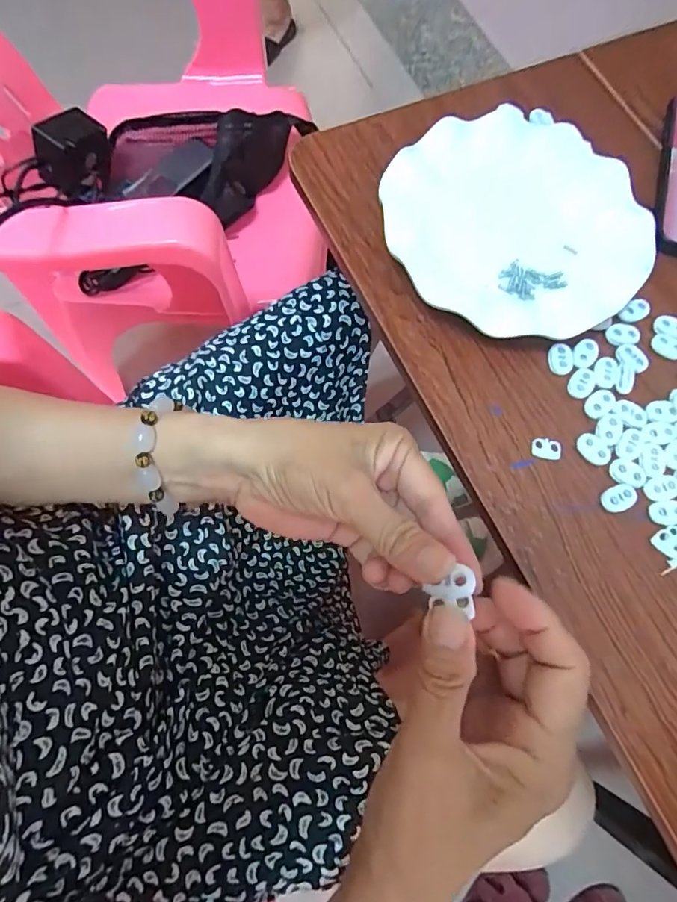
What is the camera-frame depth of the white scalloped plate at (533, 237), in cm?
34.9
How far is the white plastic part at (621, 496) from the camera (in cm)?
30.2
